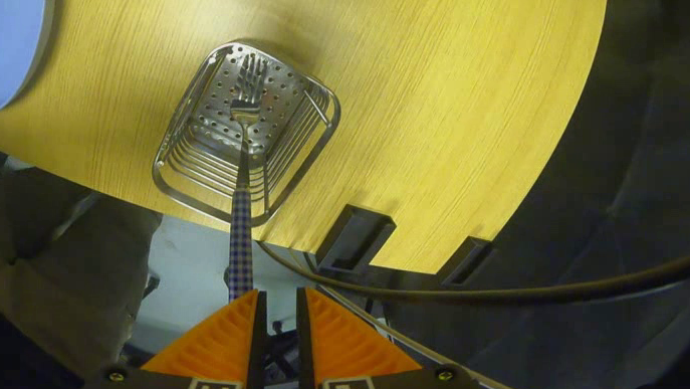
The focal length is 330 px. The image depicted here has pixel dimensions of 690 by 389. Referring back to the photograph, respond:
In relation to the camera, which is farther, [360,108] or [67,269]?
[67,269]

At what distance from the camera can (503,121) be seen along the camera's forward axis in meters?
0.306

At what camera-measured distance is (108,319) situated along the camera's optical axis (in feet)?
1.122

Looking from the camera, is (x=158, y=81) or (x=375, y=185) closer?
(x=158, y=81)

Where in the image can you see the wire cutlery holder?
(176, 178)

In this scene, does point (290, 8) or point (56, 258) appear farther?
point (56, 258)

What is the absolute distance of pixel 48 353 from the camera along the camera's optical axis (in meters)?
0.213

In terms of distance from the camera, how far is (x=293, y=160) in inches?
10.91

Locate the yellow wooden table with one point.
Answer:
(388, 42)

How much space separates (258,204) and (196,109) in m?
0.124

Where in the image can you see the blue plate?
(22, 22)

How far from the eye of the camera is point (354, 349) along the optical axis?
9.8 cm

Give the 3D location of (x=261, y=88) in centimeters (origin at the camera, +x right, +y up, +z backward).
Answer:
(-6.1, 9.1, -22.9)

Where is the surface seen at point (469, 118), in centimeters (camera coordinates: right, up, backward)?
(12.3, 8.0, -29.6)

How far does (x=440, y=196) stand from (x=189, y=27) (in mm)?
299

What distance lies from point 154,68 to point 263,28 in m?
0.096

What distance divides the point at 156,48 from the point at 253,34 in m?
0.080

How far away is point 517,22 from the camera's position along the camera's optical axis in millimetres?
247

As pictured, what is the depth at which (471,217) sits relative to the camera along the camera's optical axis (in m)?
0.373

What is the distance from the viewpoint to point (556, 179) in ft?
1.217

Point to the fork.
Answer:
[244,119]
